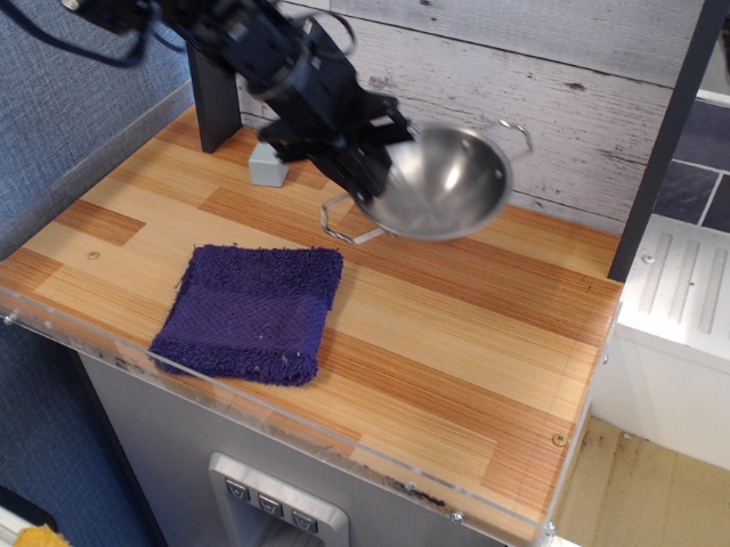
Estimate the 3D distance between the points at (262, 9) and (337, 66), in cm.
5.8
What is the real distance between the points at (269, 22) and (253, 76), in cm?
2.8
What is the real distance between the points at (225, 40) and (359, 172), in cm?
11.5
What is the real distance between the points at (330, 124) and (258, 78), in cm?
4.9
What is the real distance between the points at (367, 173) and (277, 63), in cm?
9.0
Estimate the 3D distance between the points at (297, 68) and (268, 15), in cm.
3.0
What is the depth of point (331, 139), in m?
0.420
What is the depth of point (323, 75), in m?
0.386
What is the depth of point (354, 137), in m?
0.403
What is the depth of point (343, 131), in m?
0.405
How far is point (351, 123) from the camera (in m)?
0.387
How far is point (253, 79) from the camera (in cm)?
36.2
